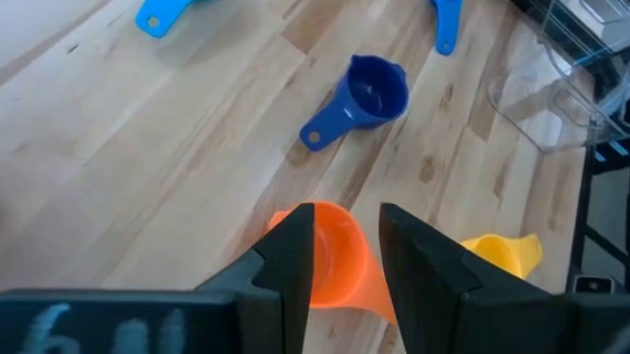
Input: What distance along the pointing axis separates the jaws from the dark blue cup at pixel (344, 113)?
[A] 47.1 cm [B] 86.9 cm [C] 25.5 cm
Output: C
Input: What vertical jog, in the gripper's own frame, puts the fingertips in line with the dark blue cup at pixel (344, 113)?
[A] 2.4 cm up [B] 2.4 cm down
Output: B
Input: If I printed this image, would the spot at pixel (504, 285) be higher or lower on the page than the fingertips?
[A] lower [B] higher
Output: A
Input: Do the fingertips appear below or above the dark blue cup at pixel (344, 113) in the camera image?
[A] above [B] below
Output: B
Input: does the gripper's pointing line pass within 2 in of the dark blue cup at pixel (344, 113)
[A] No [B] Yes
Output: B
